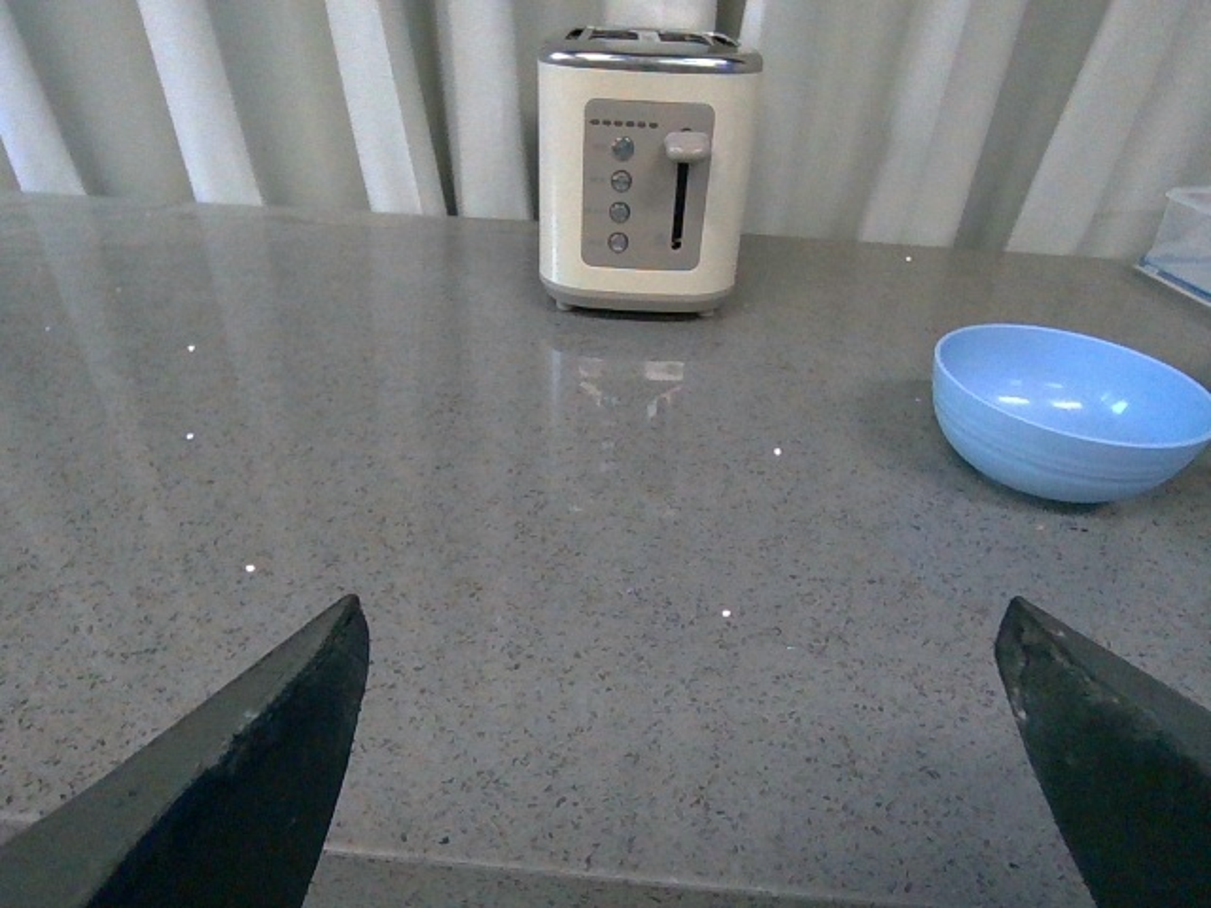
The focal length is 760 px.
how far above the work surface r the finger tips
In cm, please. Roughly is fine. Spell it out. Fourteen centimetres
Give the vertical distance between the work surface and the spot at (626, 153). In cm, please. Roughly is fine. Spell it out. Thirteen centimetres
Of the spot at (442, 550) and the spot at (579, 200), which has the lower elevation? The spot at (442, 550)
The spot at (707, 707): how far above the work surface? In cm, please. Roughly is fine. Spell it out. Zero centimetres
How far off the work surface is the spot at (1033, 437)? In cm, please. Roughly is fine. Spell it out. Five centimetres
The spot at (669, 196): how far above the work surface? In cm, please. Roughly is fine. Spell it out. Ten centimetres
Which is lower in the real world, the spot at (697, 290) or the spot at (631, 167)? The spot at (697, 290)
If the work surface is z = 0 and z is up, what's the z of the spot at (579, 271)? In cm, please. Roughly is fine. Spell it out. Four centimetres
